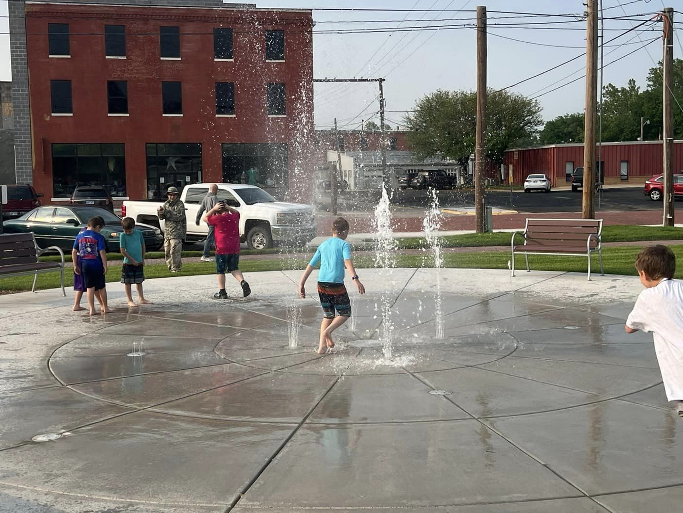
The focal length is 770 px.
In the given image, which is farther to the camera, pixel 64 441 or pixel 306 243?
pixel 306 243

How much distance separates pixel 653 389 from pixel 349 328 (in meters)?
4.15

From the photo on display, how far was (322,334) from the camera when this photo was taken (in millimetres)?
8360

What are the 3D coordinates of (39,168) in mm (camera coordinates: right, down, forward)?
(-16853, -4947, 43315)

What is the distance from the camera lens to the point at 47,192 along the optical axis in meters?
43.5

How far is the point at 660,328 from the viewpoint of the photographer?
14.8 ft

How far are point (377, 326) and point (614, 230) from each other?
16.4 metres

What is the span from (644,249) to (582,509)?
1.58 m

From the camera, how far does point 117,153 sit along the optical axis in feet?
146

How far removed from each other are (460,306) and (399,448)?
5952 millimetres

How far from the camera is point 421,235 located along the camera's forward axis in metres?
25.6

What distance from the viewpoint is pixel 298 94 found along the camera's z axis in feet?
149

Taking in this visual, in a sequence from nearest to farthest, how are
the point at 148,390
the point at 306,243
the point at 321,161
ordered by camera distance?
1. the point at 148,390
2. the point at 306,243
3. the point at 321,161

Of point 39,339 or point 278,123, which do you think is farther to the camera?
point 278,123

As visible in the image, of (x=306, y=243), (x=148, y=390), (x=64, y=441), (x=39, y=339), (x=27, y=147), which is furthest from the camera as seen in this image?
(x=27, y=147)

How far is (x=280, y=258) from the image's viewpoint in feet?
62.3

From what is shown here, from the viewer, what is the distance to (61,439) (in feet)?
19.3

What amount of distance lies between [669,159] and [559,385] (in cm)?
2344

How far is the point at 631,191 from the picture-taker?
5876 cm

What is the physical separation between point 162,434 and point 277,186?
39358mm

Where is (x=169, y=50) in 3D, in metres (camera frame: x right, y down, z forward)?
(-9.97, -11.92, 44.53)

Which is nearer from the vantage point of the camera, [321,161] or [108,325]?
[108,325]

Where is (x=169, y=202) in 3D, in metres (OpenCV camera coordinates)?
(-3.91, -1.23, 17.61)
